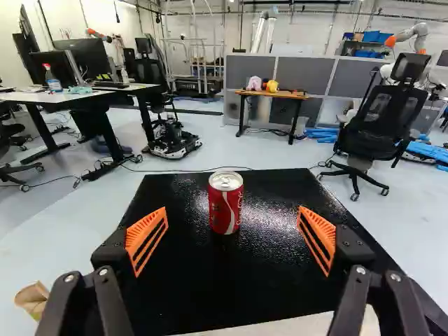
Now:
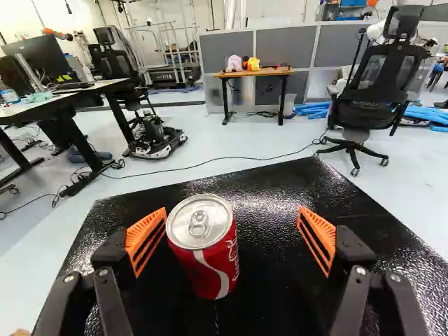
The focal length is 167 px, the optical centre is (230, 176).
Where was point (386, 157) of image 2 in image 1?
[387, 188]
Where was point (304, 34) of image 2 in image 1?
[322, 65]
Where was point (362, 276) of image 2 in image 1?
on the gripper
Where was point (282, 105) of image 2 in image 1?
[294, 126]
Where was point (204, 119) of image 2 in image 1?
[220, 129]
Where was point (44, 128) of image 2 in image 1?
[74, 117]
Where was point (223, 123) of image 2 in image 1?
[237, 135]
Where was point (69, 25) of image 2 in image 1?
[109, 27]
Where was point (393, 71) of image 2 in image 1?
[396, 110]
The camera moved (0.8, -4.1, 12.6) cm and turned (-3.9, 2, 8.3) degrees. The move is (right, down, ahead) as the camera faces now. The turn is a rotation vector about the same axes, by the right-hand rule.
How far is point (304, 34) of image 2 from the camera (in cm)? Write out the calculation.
In image 1: (322, 65)
Lens distortion: small
Corrected for the turn = (322, 65) rotated by (3.9, -2, -8.3) degrees = (301, 38)
Parallax in y = 38 - 34 = 4 px, too small to triangulate
Estimated depth ~ 226.2 cm
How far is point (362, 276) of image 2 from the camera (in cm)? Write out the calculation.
In image 1: it moves with the camera, so can't triangulate
Estimated depth ~ 10.1 cm
